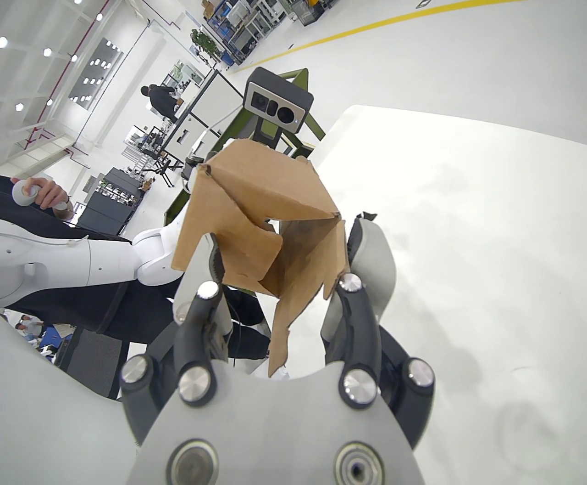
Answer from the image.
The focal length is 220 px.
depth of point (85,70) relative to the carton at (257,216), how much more Something like 4.40 metres.
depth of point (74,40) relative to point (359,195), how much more Something like 3.78 metres.
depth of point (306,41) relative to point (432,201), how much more Something like 3.01 metres.
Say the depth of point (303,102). Close to 0.23 metres.
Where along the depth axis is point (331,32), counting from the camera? The depth is 2.83 metres.
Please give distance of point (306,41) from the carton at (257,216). Looks like 4.46 metres.
